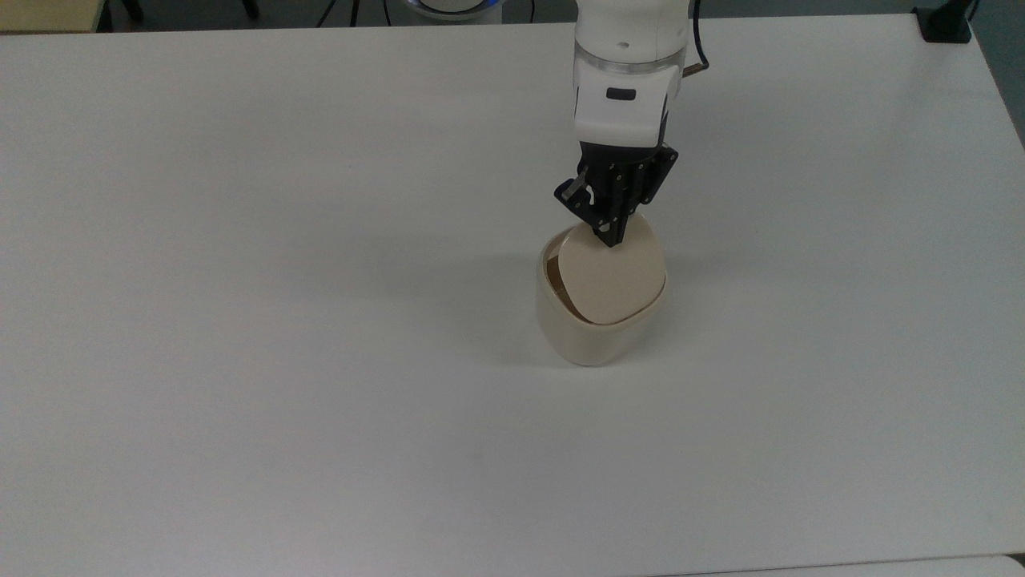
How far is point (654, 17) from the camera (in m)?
0.507
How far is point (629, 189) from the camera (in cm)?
66.9
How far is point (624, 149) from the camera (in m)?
0.597
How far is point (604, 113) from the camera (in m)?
0.524
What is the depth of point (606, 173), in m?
0.637
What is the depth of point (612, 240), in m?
0.713
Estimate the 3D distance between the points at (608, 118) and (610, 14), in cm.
7.2
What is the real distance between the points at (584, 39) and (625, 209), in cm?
19.4
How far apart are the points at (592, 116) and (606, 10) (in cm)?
7.4
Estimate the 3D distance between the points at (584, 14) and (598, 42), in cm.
2.3
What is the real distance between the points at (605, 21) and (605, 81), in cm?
4.3
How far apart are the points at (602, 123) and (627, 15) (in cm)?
7.6
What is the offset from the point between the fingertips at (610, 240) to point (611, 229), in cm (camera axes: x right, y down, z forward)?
-0.3, -0.8, -2.7
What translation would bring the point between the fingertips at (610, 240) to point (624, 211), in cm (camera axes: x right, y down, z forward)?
0.8, -2.5, -3.8
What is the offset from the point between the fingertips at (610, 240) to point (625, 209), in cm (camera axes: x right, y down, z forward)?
0.9, -2.7, -4.1
